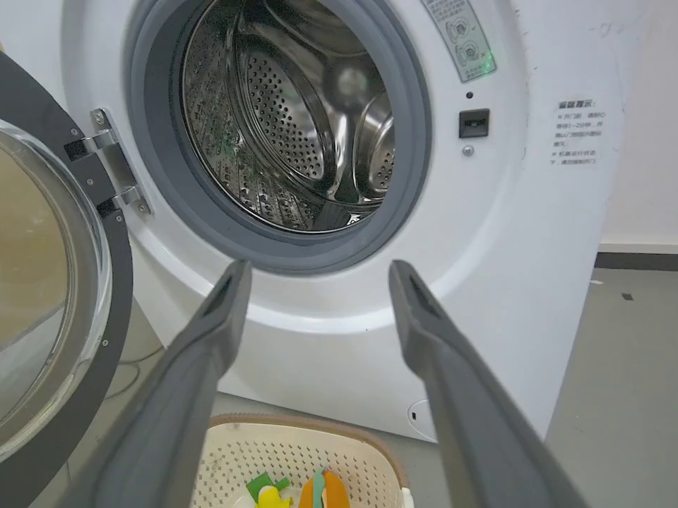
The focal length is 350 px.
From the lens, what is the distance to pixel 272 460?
1.583 feet

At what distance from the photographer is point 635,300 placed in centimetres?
72.9

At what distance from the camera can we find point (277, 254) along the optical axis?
0.450 metres

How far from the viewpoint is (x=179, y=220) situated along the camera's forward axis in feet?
1.484

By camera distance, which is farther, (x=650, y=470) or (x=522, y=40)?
(x=650, y=470)

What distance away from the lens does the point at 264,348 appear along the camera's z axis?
51.6cm

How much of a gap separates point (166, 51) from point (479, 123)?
0.321 meters

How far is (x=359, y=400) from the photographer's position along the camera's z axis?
0.513m

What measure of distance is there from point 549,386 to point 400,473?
18.8 centimetres

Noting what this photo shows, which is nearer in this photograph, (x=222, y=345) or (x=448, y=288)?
(x=222, y=345)

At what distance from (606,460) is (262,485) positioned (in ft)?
1.591

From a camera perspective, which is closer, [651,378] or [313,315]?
[313,315]

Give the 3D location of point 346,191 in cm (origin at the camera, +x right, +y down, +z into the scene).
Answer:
(1.5, -13.9, 77.7)

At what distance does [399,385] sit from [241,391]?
308 mm

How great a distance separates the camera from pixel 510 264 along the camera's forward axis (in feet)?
1.058

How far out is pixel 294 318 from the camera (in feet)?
1.555

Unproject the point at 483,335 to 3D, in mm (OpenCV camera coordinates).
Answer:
(152, 87, 377)

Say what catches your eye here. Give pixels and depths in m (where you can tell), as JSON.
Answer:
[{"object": "basket", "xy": [258, 458], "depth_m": 0.485}, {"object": "toy burger", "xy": [324, 494]}]
